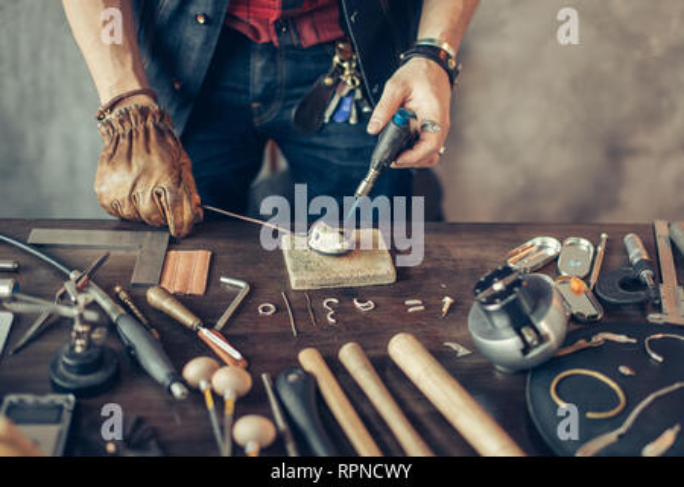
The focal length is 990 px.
the leather work glove at column 146, row 171, width
Reply in plain English.
Answer:
Best guess: 10.1 centimetres.
So how long's the soldering block at column 339, row 265? Reply in plain English.
Answer:
I'd guess 11.0 centimetres.
